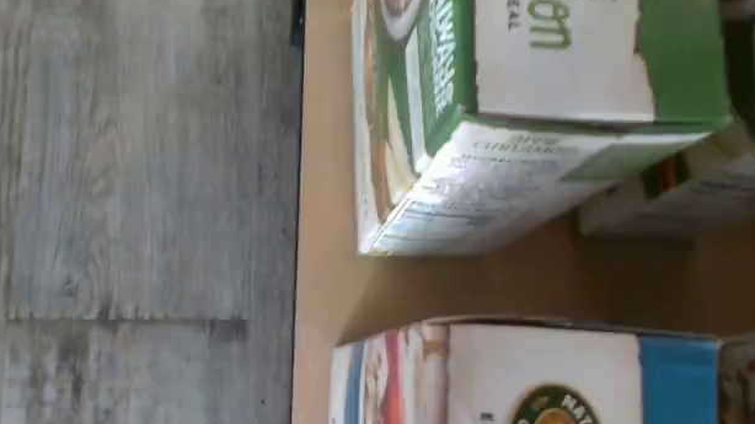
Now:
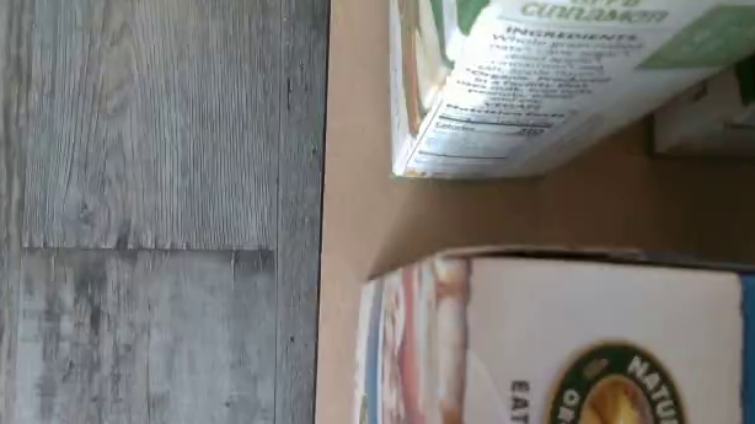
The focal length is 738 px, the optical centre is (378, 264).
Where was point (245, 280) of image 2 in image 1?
[219, 348]
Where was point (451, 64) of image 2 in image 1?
[418, 175]
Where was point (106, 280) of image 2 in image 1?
[87, 349]
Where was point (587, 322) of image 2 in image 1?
[532, 371]
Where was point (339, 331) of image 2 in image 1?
[312, 391]
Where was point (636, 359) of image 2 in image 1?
[567, 396]
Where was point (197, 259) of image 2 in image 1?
[174, 329]
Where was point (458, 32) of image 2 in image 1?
[425, 155]
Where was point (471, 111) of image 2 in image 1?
[432, 207]
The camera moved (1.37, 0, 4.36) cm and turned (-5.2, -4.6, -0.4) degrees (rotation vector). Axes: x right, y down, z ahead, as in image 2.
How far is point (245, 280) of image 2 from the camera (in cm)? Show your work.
Same point in image 1: (219, 348)
Lens distortion: small
Without the rotation = (219, 348) rotated by (5.2, 4.6, 0.4) degrees = (281, 279)
Parallax in x = 281 - 245 = 36 px
Pixels from centre = 281 - 378 = -97 px
Depth = (focal length * move right - pixels from centre * move ahead) / parallax = (738 * 1.37 - (-97) * 4.36) / 36 = (1011.06 - (-422.92)) / 36 = 1433.98 / 36 = 39.8 cm
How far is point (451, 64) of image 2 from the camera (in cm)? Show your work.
Same point in image 1: (418, 175)
Lens distortion: small
Without the rotation = (418, 175) rotated by (5.2, 4.6, 0.4) degrees = (480, 106)
Parallax in y = 106 - 64 = 42 px
Pixels from centre = 106 - 264 = -158 px
Depth = (focal length * move down - pixels from centre * move ahead) / parallax = (738 * 0 - (-158) * 4.36) / 42 = (0 - (-688.88)) / 42 = 688.88 / 42 = 16.4 cm
